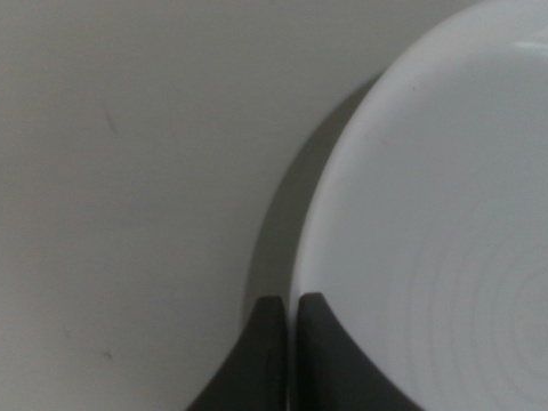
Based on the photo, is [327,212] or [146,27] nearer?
[327,212]

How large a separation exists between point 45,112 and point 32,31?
0.079ft

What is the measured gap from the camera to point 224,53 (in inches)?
6.60

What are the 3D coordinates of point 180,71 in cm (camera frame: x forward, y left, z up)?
(16.3, 2.9, 4.2)

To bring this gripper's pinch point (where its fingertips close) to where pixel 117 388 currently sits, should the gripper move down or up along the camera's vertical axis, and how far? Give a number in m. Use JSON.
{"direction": "down", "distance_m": 0.022}

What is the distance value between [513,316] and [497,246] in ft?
0.071

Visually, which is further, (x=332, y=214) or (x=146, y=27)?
(x=146, y=27)

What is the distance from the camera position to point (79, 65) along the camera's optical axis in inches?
6.06

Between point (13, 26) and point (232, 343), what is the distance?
0.111m

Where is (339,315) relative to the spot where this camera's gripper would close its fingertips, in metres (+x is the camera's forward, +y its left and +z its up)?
(0.018, -0.012, 0.000)

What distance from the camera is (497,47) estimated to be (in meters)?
0.155

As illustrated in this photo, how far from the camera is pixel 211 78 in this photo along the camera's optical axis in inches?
6.49

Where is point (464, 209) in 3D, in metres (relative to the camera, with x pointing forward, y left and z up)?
(0.150, -0.055, -0.001)

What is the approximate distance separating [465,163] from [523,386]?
68 mm

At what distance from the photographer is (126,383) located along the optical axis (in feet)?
0.478

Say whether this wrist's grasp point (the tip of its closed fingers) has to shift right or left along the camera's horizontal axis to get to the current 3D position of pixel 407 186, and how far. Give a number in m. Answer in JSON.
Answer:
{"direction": "right", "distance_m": 0.032}

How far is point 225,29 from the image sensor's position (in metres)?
0.169

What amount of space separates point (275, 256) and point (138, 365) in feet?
0.169

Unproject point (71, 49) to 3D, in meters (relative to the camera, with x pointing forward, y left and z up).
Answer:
(0.154, 0.060, 0.046)

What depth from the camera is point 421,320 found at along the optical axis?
0.144m

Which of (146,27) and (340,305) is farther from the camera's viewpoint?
(146,27)

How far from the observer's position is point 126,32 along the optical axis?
15.9cm

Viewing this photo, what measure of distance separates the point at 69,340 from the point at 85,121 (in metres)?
0.062

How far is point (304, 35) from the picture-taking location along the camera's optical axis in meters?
0.178

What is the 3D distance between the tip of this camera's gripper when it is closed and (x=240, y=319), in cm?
4.2
